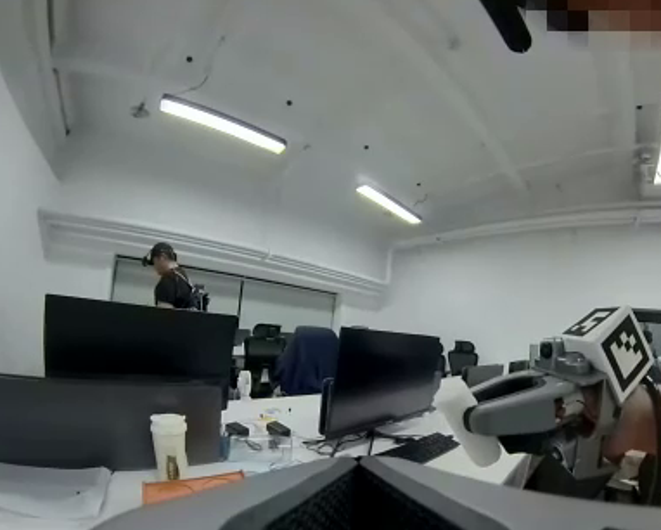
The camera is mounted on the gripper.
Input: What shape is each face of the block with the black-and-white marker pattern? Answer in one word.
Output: Square
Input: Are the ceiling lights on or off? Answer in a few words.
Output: They are on.
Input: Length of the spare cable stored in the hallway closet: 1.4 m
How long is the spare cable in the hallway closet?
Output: 1.4 m
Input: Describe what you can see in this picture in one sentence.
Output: An office with white walls, desks holding black monitors, a person in a dark cap and top near the back, and a gripper with a black-and-white marker block on the right.
Input: Which object has the greater depth, point (388,286) or point (488,331)?
Output: Point (388,286).
Input: Checking: how far is point (592,243) from my camera right now?
Output: 2.48m.
Input: Report the depth value at the spot near (191,484).
Output: 0.44m.
